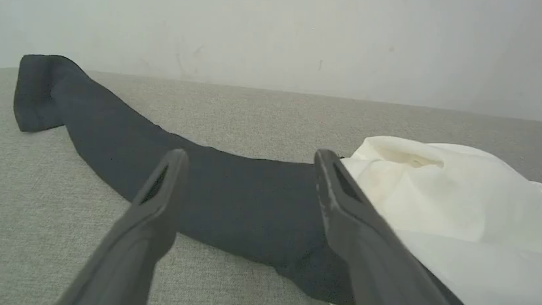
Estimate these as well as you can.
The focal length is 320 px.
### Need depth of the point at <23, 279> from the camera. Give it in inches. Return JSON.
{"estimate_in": 7.7}

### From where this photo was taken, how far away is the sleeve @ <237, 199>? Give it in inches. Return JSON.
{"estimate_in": 9.6}

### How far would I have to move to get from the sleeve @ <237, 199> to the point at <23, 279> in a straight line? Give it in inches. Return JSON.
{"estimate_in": 5.5}

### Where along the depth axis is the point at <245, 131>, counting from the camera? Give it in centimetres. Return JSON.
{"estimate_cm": 34.4}

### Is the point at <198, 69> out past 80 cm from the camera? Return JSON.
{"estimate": false}

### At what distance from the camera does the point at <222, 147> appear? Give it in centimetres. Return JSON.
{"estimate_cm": 31.2}

